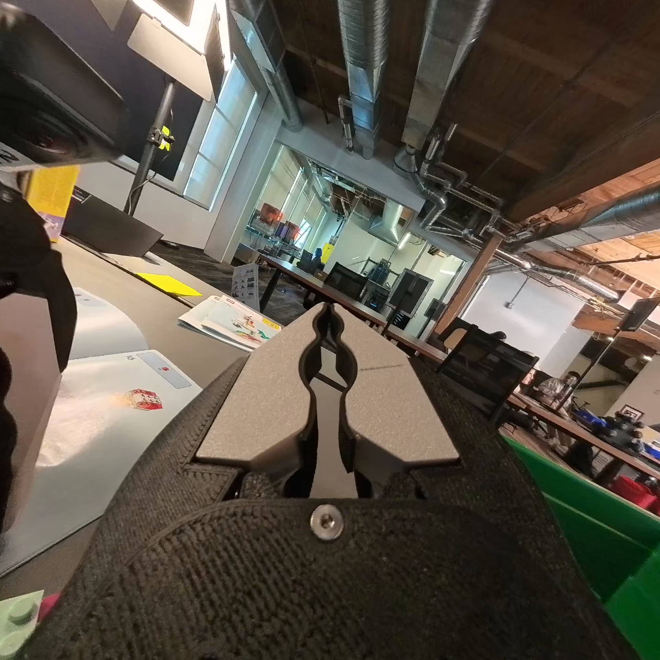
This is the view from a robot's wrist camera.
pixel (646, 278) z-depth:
4.39 meters
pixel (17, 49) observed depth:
0.08 meters
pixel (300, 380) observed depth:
0.09 meters
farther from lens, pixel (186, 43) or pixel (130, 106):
Pixel (130, 106)
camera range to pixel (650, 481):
4.17 meters
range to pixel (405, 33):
2.77 meters
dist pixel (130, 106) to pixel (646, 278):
6.79 meters
